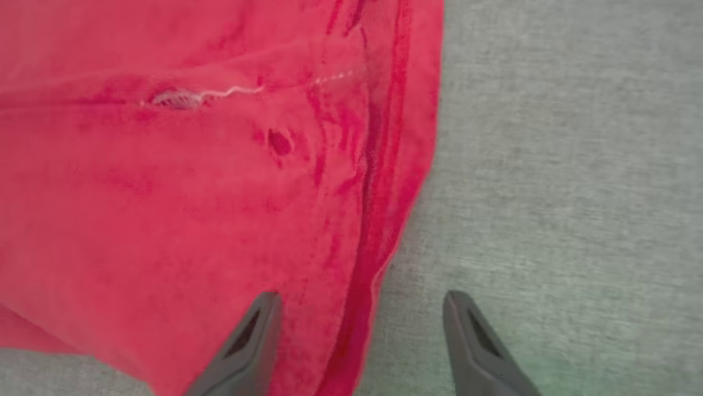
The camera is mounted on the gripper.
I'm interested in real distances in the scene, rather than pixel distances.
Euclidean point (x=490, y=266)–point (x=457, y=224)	1.7 cm
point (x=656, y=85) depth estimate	13.7 cm
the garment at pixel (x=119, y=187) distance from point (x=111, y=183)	0.4 cm
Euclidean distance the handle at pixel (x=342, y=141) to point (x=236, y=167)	No handle visible
